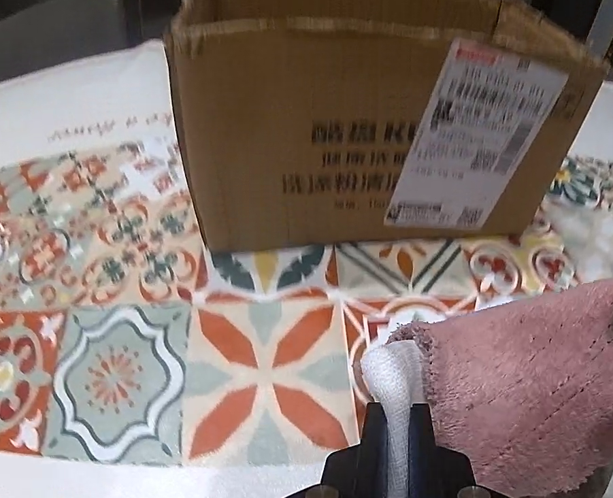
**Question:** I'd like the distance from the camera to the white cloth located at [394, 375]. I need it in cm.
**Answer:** 11.7 centimetres.

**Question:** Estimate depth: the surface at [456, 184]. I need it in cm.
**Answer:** 24.4 centimetres.

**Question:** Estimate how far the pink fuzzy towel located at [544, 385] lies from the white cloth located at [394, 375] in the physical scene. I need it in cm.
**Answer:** 5.4 centimetres.

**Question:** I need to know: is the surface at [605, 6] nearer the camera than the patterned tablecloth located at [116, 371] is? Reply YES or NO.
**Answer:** NO.

